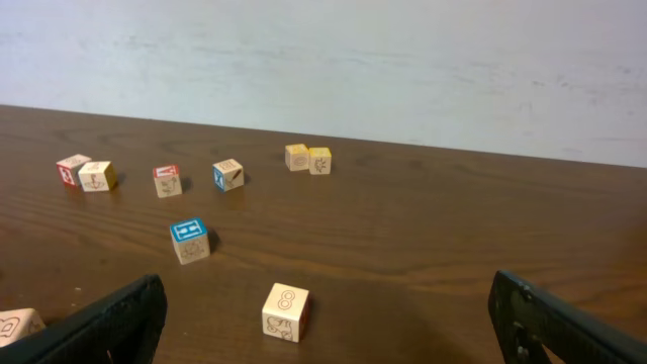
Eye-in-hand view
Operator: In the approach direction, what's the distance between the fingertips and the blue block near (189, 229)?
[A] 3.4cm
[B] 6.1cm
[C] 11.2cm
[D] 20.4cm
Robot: D
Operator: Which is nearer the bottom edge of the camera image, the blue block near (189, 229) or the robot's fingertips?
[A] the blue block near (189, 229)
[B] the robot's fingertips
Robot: B
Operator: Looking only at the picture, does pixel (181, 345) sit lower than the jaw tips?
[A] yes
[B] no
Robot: A
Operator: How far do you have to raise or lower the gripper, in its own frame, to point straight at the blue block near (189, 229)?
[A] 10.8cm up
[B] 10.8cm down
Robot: B
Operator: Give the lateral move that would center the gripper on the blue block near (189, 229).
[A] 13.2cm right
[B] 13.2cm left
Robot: B
